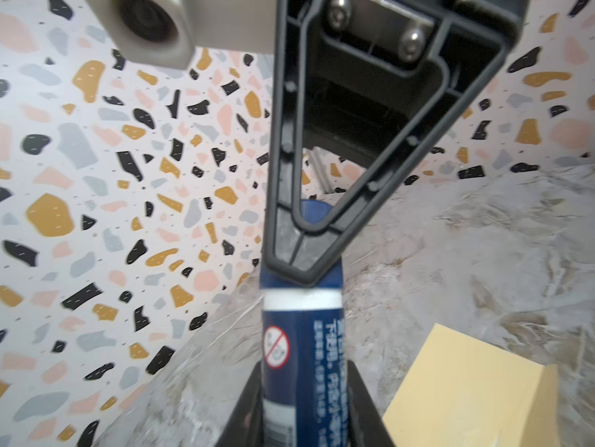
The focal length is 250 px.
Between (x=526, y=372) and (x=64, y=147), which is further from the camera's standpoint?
(x=64, y=147)

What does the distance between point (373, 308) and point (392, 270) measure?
0.08m

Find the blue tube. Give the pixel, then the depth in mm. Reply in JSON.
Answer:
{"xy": [301, 360], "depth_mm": 64}

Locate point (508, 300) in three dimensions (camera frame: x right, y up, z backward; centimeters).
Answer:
(27.1, -9.2, -30.3)

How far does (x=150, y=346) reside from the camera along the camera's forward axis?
52.9 cm

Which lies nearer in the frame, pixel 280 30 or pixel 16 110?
pixel 280 30

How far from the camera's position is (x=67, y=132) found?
458 millimetres

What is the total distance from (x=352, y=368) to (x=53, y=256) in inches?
21.93

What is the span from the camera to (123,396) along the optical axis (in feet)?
1.62

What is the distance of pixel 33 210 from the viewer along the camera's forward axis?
42.6 cm

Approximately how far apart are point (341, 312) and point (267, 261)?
0.082 feet

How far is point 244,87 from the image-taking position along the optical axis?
27.29 inches

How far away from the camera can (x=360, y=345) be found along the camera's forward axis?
35.1cm

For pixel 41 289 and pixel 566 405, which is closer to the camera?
pixel 566 405

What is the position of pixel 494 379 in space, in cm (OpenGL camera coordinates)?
(20.9, -15.4, -24.7)

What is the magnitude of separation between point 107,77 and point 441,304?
68.4 centimetres

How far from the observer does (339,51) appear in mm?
75

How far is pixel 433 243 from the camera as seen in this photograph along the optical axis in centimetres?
44.3
